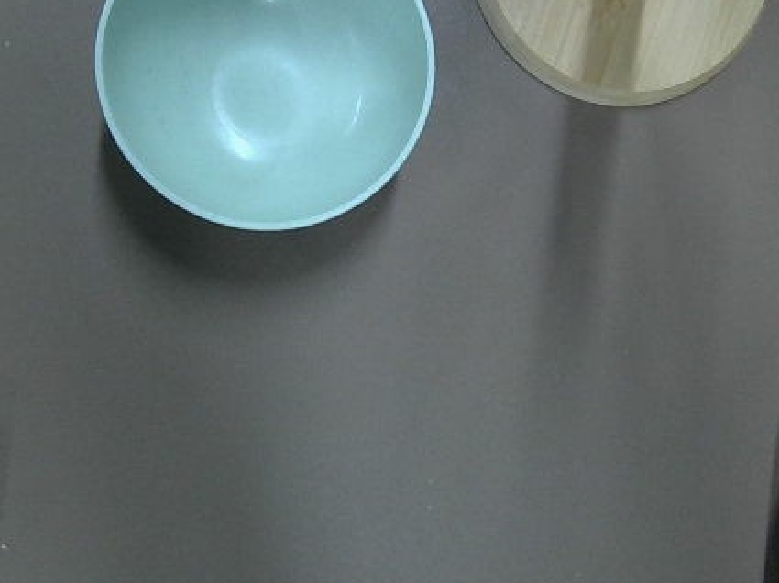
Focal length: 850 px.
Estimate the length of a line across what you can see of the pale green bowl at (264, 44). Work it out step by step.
Physical size ≈ 13.3 cm
Opposite edges: (96, 64), (433, 64)
Size in pixels = 433 − 96 = 337 px
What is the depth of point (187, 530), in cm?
38.0
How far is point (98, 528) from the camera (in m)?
0.38
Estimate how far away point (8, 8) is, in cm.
38.2
